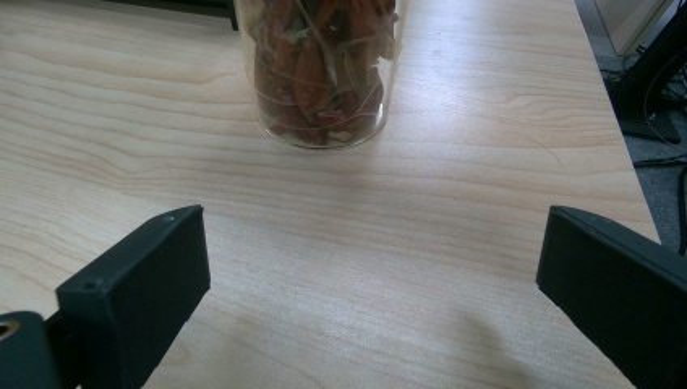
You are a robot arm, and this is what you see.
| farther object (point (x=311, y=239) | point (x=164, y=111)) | point (x=164, y=111) |
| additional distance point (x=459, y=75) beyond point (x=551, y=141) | 30 millimetres |
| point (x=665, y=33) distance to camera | 1026 millimetres |
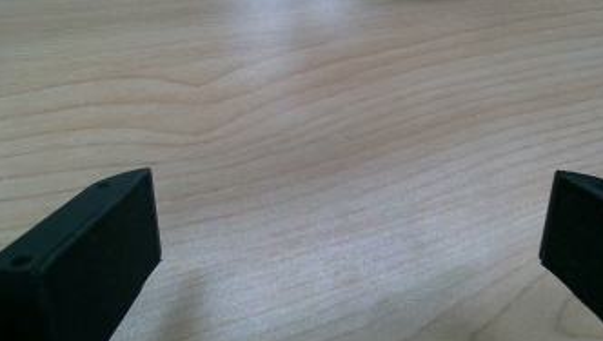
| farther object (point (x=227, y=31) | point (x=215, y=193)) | point (x=227, y=31) |
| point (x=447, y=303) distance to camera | 109 millimetres |
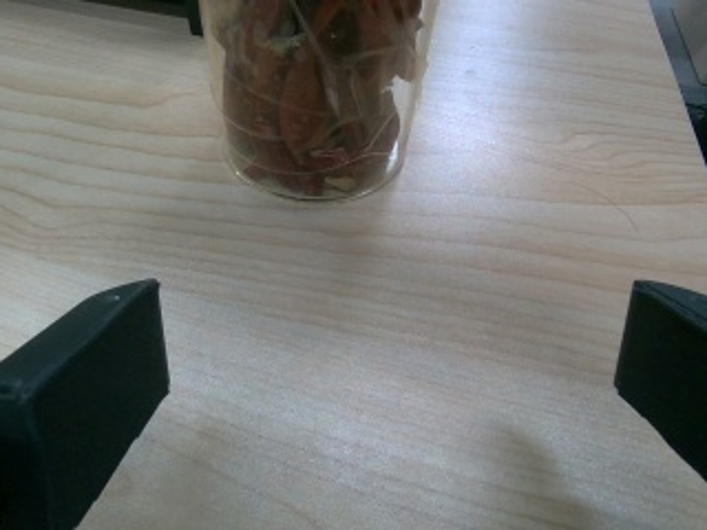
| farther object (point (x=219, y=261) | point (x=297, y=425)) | point (x=219, y=261) |
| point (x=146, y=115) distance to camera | 174 millimetres |
